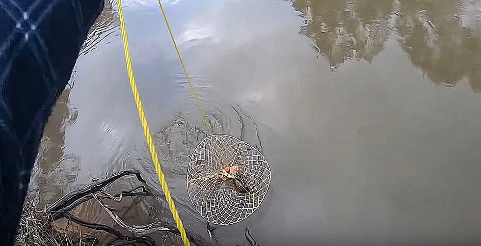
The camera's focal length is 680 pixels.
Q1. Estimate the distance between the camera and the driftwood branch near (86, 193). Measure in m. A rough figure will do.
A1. Roughly 4.3 metres from the viewpoint.

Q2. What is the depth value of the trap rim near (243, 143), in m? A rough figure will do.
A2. Somewhere near 4.9 metres.

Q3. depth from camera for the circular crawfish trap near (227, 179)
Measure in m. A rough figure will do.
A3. 4.5 metres, roughly.

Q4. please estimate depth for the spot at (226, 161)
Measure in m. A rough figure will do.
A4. The spot at (226, 161) sits about 4.7 metres away.

